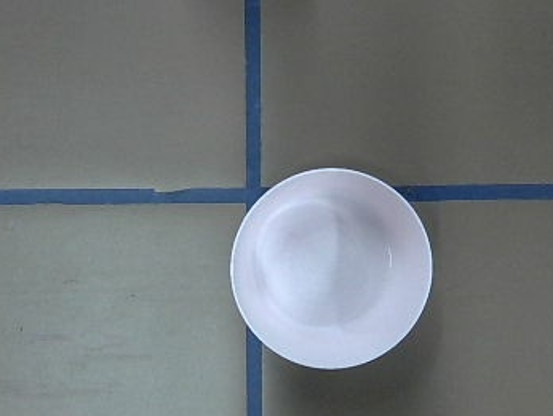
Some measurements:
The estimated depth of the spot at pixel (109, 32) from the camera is 48cm.
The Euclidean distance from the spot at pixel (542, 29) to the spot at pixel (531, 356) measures 21cm.
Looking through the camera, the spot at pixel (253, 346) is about 48cm away.
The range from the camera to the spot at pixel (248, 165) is 48cm.
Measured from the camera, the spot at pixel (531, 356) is 49cm away.
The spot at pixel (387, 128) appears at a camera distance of 48cm.
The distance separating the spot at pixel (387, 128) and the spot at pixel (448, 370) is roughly 16cm.
